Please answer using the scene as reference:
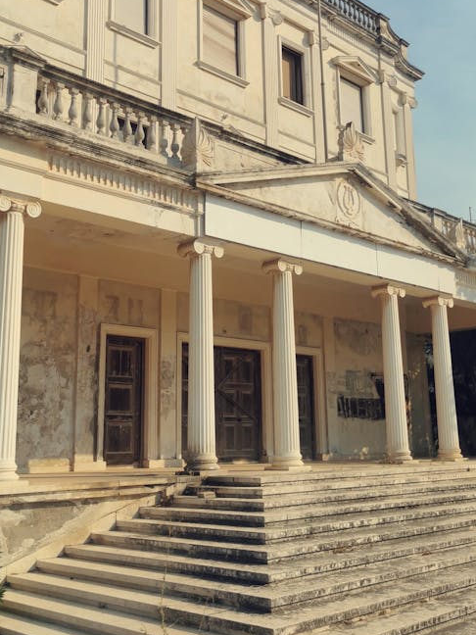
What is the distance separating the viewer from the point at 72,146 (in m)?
9.09

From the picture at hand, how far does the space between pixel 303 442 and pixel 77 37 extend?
9.51 m

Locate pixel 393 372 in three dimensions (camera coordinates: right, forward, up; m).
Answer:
(2.84, 13.77, -1.00)

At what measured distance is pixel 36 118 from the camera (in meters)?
8.89

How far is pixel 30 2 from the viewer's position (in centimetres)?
1260

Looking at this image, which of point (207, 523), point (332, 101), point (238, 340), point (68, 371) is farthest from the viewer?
point (332, 101)

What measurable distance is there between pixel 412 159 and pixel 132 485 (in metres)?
14.4

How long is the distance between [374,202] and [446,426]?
4784mm

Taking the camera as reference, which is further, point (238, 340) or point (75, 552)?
point (238, 340)

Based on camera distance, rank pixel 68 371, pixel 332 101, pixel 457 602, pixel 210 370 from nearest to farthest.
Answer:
pixel 457 602
pixel 210 370
pixel 68 371
pixel 332 101

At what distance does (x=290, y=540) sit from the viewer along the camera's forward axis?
7.87 m

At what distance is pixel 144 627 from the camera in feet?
20.9

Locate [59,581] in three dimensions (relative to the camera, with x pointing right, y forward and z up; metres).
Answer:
(-1.81, 7.87, -2.67)

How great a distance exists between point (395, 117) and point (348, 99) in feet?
6.65

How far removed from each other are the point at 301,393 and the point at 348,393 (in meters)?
1.40

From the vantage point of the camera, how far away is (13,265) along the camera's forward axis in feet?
28.7

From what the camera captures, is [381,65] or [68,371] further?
[381,65]

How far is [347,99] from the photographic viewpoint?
19.0 meters

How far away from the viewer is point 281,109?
55.5ft

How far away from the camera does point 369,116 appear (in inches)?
764

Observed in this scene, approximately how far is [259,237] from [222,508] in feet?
14.0

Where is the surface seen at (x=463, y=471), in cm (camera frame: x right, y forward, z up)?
(384, 1288, -261)

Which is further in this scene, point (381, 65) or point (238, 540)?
point (381, 65)
